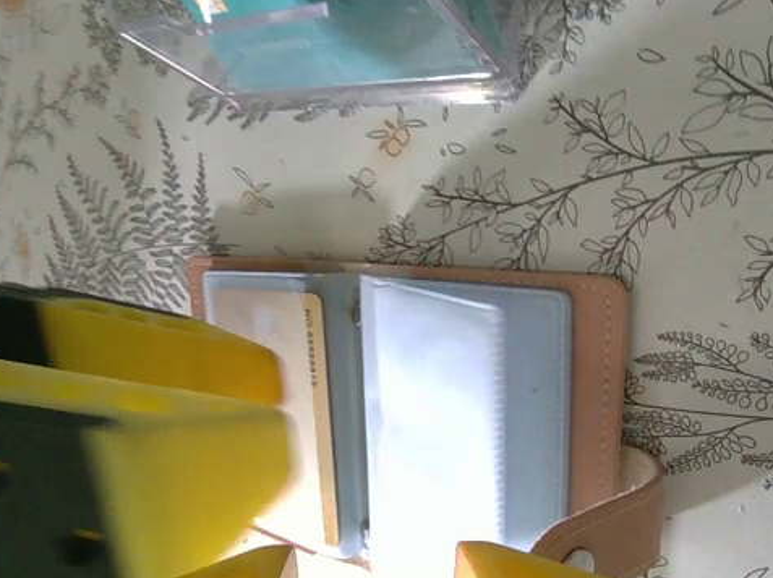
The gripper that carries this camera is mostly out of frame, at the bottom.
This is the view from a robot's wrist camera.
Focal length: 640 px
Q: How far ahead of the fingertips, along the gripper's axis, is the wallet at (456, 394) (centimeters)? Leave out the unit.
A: 7.6
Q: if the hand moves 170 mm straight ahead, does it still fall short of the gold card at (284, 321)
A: nope
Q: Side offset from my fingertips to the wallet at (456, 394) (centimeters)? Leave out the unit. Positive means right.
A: 2.2
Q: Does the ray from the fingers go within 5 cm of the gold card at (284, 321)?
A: yep
